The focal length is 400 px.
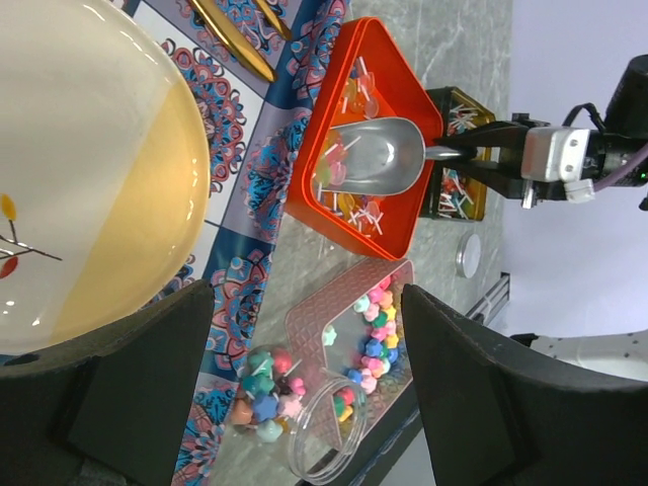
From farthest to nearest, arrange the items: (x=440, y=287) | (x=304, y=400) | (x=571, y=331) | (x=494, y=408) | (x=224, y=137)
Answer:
(x=571, y=331)
(x=440, y=287)
(x=304, y=400)
(x=224, y=137)
(x=494, y=408)

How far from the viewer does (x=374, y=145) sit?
1.396ft

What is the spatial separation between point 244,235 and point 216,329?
8.2 centimetres

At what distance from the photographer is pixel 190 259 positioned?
0.306 metres

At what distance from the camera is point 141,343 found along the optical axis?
0.298ft

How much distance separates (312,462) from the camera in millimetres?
463

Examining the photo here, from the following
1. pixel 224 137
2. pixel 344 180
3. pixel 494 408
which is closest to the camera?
pixel 494 408

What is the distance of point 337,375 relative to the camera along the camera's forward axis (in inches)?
13.71

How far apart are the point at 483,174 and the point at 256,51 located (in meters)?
0.258

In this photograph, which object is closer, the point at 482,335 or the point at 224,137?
the point at 482,335

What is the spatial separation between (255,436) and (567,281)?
0.811m

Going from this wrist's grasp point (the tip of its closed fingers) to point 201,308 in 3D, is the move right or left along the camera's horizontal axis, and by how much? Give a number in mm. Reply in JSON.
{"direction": "left", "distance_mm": 36}

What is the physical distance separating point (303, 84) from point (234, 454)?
339mm

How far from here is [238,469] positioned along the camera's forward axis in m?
0.376

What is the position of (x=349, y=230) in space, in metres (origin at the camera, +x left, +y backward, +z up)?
(-0.026, -0.382, 0.015)

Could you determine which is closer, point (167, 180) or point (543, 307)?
point (167, 180)

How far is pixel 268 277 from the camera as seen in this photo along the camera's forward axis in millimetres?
373

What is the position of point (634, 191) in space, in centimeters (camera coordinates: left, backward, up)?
(-60.1, -75.6, 10.4)

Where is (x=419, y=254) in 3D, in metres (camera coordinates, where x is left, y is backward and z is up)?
(-0.146, -0.596, -0.014)

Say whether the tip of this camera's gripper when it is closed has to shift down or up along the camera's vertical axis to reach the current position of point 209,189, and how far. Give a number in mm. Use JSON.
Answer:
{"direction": "up", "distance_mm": 59}

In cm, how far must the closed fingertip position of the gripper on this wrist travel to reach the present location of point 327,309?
24.6

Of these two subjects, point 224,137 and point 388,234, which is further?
point 388,234

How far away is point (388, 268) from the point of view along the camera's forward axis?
0.453 metres

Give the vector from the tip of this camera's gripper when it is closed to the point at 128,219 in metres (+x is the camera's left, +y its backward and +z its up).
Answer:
(0.121, -0.109, 0.035)

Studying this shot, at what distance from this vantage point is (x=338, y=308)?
0.391 m

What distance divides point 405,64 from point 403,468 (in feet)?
2.000
